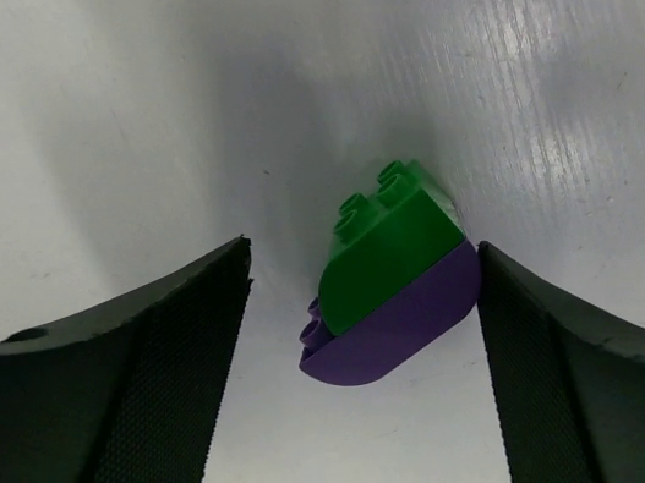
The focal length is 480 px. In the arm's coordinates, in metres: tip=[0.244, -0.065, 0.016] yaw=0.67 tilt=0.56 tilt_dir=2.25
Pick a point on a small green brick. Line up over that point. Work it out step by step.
Small green brick: pixel (391, 232)
Where the gripper would land: (361, 249)
Offset right in the image ≈ 0.009 m
Offset up in the image ≈ 0.015 m
Image right, in the arm's axes = (cos(yaw), sin(yaw)) = (cos(0.67), sin(0.67)) = (0.784, 0.621)
Image up, in the arm's axes = (-sin(yaw), cos(yaw)) = (-0.621, 0.784)
Move = offset right × image right + offset up × image up = 0.009 × (0.784, 0.621) + 0.015 × (-0.621, 0.784) = (-0.002, 0.017) m
New position = tip + move = (0.244, -0.065) + (-0.002, 0.017) = (0.242, -0.048) m
Distance to move = √((-0.002)² + 0.017²) = 0.017 m
Lined up before moving (within 0.02 m)? 0.017 < 0.02, so yes
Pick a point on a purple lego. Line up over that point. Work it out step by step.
Purple lego: pixel (437, 300)
Where the gripper would land: (361, 249)
Offset right in the image ≈ 0.021 m
Offset up in the image ≈ -0.004 m
Image right, in the arm's axes = (cos(yaw), sin(yaw)) = (cos(0.67), sin(0.67)) = (0.784, 0.621)
Image up, in the arm's axes = (-sin(yaw), cos(yaw)) = (-0.621, 0.784)
Move = offset right × image right + offset up × image up = 0.021 × (0.784, 0.621) + (-0.004) × (-0.621, 0.784) = (0.019, 0.010) m
New position = tip + move = (0.244, -0.065) + (0.019, 0.010) = (0.263, -0.055) m
Distance to move = √(0.019² + 0.010²) = 0.021 m
Lined up before moving (within 0.02 m)? 0.021 ≥ 0.02, so no
